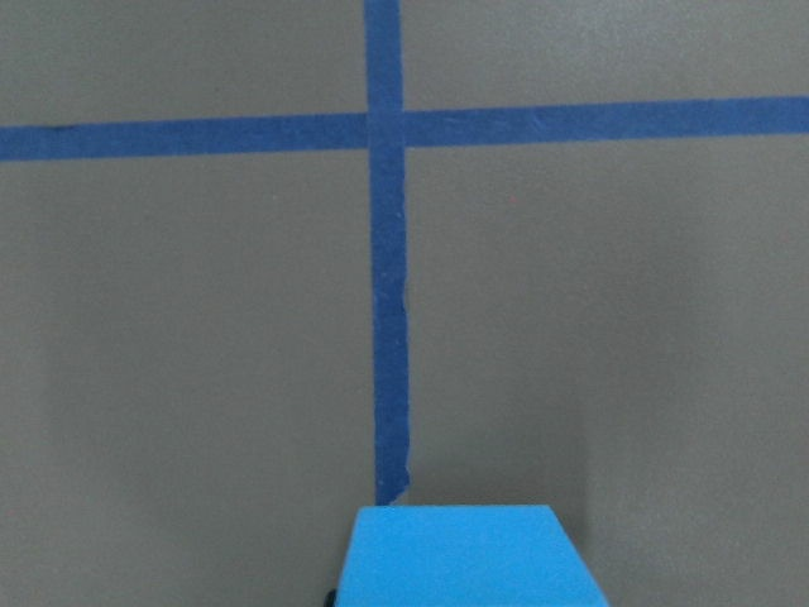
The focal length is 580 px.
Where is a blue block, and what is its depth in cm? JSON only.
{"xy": [413, 555], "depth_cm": 12.1}
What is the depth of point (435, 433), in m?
0.164
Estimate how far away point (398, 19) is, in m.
0.161
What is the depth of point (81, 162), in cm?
16.7
